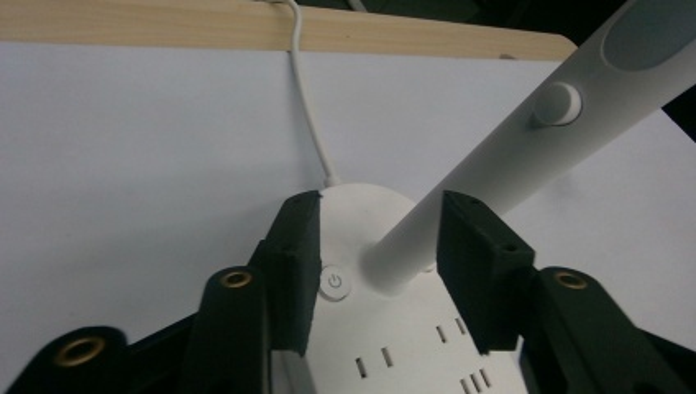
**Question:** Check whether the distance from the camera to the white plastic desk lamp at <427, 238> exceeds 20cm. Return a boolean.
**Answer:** false

